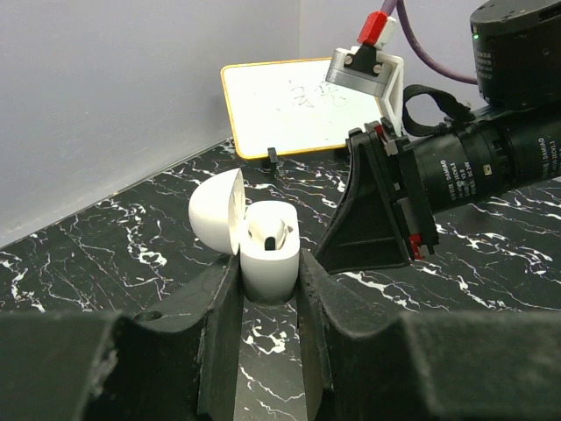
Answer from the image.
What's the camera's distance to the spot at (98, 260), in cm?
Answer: Approx. 44.2 centimetres
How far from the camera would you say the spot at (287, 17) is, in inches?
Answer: Approx. 30.6 inches
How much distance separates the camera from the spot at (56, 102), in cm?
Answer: Approx. 48.8 centimetres
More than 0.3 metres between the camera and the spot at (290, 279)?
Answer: No
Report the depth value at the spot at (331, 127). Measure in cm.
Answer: Approx. 64.4 centimetres
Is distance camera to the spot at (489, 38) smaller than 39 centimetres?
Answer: Yes
